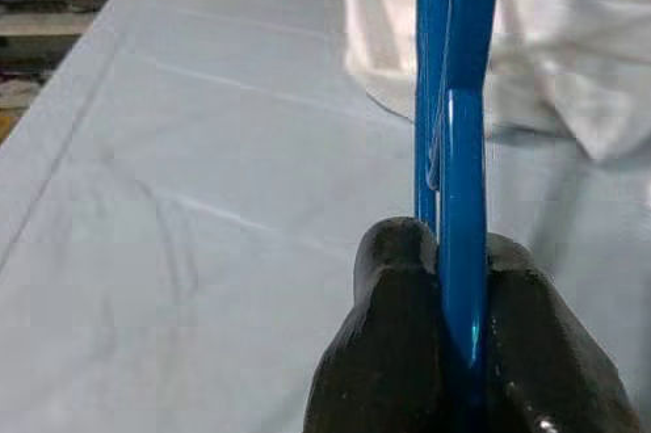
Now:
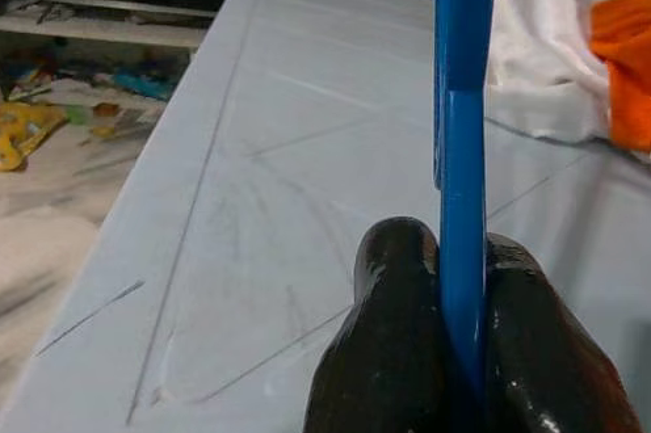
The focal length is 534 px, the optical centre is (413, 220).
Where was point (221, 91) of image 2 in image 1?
[88, 91]
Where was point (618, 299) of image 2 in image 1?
hidden
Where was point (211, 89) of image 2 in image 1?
[78, 91]
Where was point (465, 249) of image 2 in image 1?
on the gripper
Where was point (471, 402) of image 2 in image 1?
on the gripper
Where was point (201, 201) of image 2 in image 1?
[35, 217]
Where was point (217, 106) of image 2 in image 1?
[79, 110]
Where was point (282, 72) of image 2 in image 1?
[162, 62]
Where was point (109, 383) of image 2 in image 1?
out of view
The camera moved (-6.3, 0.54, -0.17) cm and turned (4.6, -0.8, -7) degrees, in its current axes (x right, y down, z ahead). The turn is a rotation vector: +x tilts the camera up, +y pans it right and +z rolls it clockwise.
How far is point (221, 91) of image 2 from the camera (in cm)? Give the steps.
Same point in image 1: (88, 91)
Lens distortion: small
Corrected for the turn = (88, 91) rotated by (-4.6, 0.8, 7) degrees = (119, 99)
Parallax in x = 119 - 221 = -102 px
Pixels from centre = 119 - 413 = -294 px
Depth = (focal length × move right - pixels from centre × move ahead) / parallax = (534 × (-6.3) - (-294) × (-0.17)) / (-102) = (-3364.2 - 49.98) / (-102) = -3414.18 / (-102) = 33.5 cm
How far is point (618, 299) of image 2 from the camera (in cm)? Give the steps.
Same point in image 1: hidden, so can't triangulate
Estimated depth ≈ 20.7 cm
